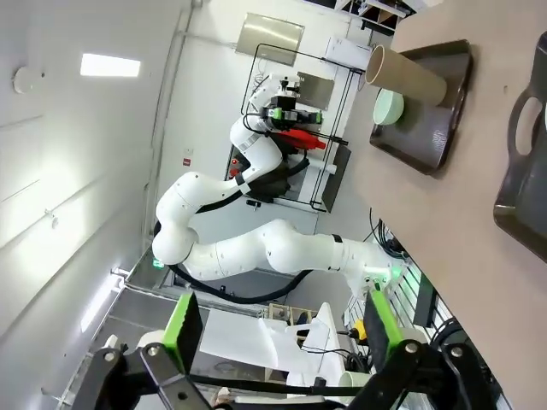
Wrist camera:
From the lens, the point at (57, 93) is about 5.1 feet away.
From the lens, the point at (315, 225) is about 15.1 feet away.
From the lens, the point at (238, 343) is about 3.2 feet away.
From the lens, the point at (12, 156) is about 4.2 feet away.
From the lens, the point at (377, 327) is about 0.4 feet away.
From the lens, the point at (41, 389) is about 5.4 feet away.
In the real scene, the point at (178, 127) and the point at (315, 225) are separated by 8.0 feet, point to point.
